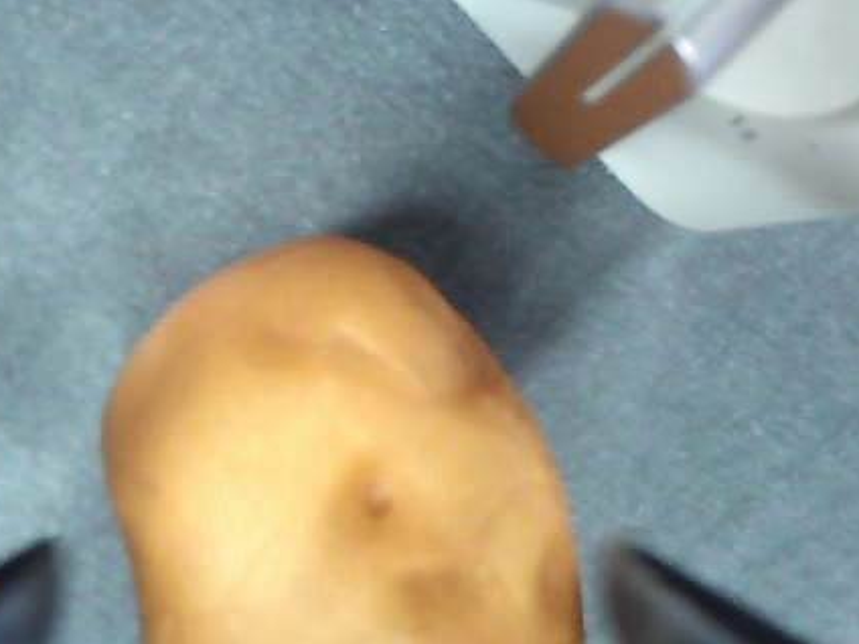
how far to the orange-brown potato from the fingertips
1.3 inches

